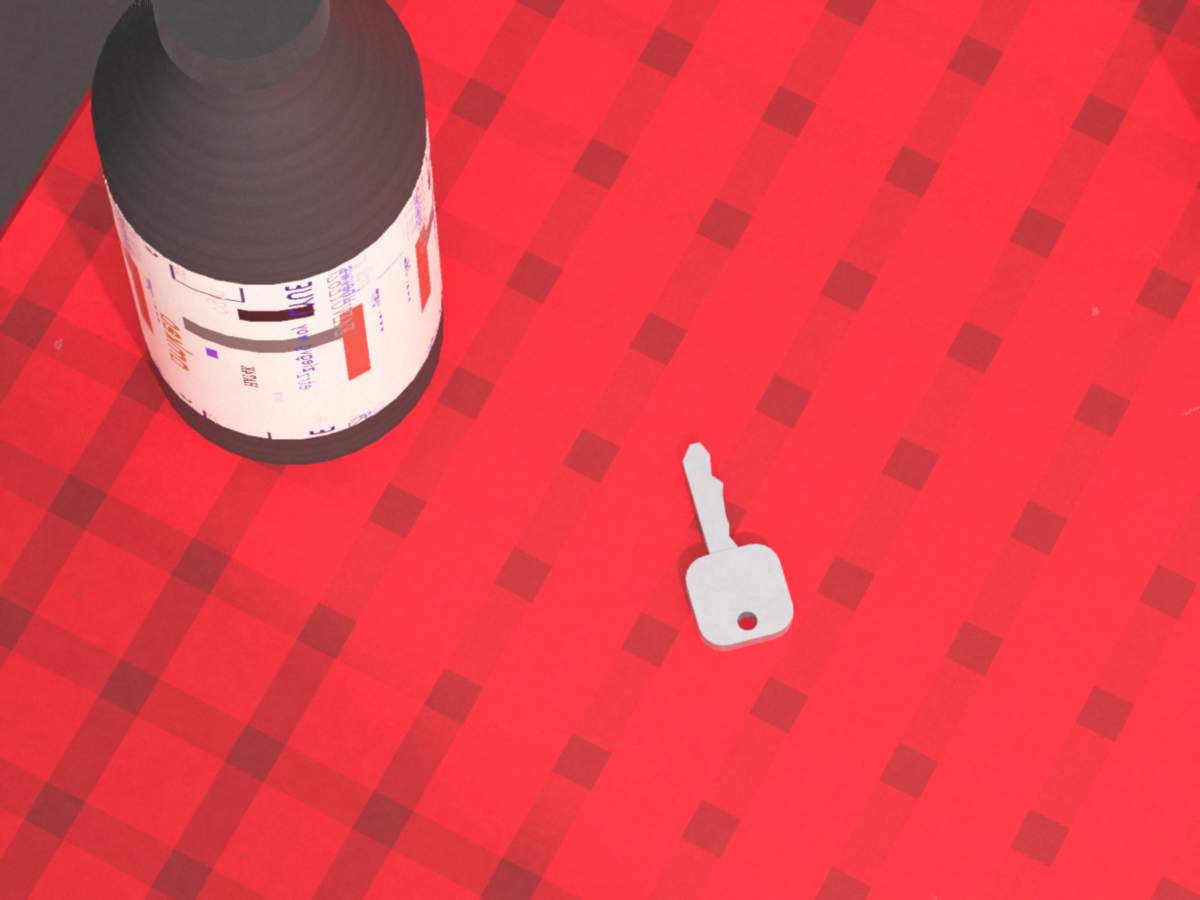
Prompt: distance camera the key at pixel column 731, row 572
Response: 36.1 inches

Prompt: Estimate the distance that separates the spot at pixel column 318, row 208 and the key at pixel column 731, row 572.
Response: 5.4 inches

Prompt: Depth reading at the spot at pixel column 370, row 299?
Response: 34.1 inches

Prompt: I'm wondering how far the spot at pixel column 829, row 823 is from the spot at pixel column 554, row 433.
Response: 3.8 inches

Prompt: Say which is nearer to the lens: the spot at pixel column 318, row 208 or the spot at pixel column 440, row 165.
Response: the spot at pixel column 318, row 208

Prompt: Checking: how far is the spot at pixel column 440, row 165 from the spot at pixel column 370, row 299?
Response: 3.6 inches

